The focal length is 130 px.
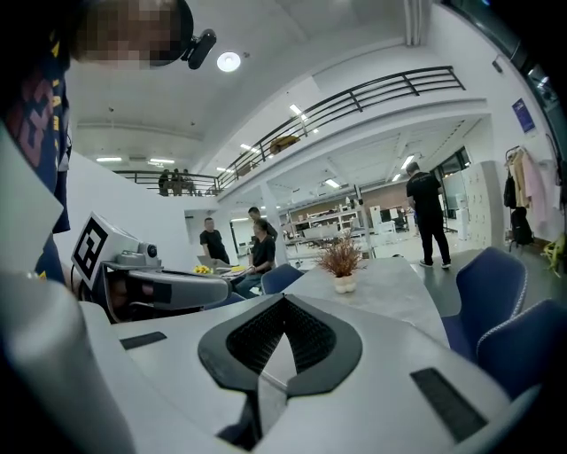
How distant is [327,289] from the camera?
0.614 metres

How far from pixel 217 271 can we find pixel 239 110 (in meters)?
4.449

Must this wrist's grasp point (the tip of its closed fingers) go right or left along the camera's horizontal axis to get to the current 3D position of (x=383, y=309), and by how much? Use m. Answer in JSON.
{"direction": "right", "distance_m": 0.338}

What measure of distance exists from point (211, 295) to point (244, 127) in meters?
5.092

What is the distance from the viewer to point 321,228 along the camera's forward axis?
263.2 centimetres

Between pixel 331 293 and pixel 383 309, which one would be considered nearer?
pixel 383 309

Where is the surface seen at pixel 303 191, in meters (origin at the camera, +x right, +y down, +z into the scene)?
(0.383, -0.774, 2.722)

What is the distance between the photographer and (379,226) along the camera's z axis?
4085 mm

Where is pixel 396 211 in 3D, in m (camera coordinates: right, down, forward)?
(3.929, -0.619, 3.904)

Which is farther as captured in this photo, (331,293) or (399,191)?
(399,191)

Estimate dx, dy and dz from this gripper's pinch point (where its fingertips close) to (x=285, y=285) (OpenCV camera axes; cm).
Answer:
(1.1, 29.6, 68.8)

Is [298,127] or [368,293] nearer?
[368,293]

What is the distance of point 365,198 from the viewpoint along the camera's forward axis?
4.793 m

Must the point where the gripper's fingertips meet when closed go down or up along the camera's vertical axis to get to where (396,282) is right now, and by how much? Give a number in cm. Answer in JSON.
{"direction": "down", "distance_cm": 18.4}

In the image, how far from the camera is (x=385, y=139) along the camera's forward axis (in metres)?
2.166

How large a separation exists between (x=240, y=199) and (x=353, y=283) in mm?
4277

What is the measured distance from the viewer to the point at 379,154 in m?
2.794

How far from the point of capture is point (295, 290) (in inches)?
27.08

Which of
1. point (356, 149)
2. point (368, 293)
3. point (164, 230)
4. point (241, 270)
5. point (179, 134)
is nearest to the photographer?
point (368, 293)

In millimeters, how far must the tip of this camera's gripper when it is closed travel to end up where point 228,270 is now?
1393

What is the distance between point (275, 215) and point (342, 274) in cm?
275.4

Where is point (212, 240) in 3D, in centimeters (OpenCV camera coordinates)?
(-132.6, 21.4, 225.2)

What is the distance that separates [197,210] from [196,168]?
2616 millimetres

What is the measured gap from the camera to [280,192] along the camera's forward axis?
396.8cm

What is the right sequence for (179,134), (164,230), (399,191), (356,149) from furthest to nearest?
(399,191), (179,134), (356,149), (164,230)

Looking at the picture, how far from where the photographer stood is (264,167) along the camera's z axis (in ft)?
10.017

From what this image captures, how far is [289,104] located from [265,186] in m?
2.653
